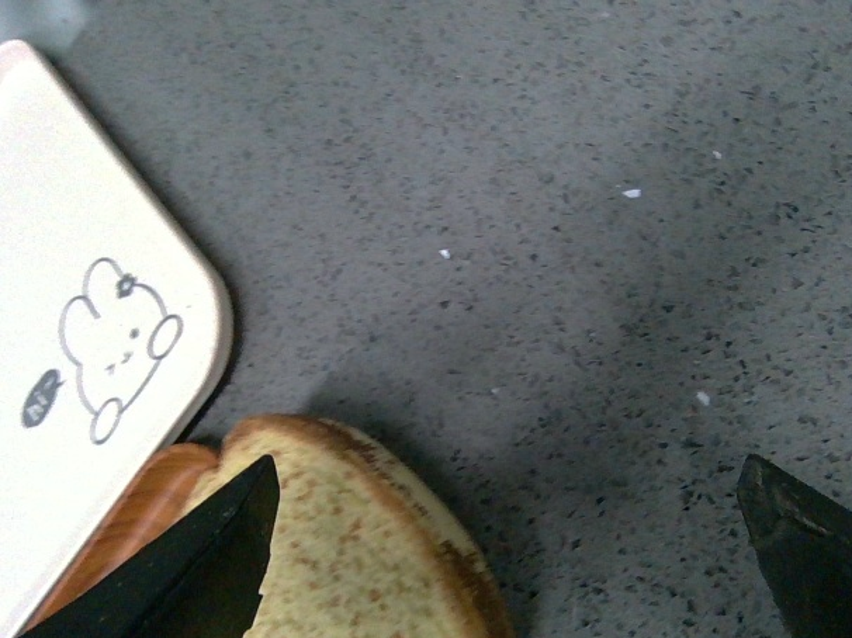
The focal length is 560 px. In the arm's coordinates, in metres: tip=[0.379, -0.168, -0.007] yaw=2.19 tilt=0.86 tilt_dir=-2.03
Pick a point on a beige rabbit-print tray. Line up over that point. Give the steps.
Beige rabbit-print tray: pixel (117, 322)
Where the gripper would land: (582, 467)
Error right in the image: about -0.197 m
Error up in the image: about 0.057 m
Image right, in the arm's axes = (cos(yaw), sin(yaw)) = (cos(2.19), sin(2.19)) = (-0.580, 0.814)
Image up, in the arm's axes = (-sin(yaw), cos(yaw)) = (-0.814, -0.580)
Move = error right * image right + error up * image up = -0.197 * (-0.580, 0.814) + 0.057 * (-0.814, -0.580) = (0.068, -0.193) m
Goal = tip + move = (0.379, -0.168) + (0.068, -0.193) = (0.447, -0.361) m
Distance to move = sqrt(0.068^2 + (-0.193)^2) = 0.205 m
Lined up to begin with (within 0.02 m)? 0.205 >= 0.02, so no
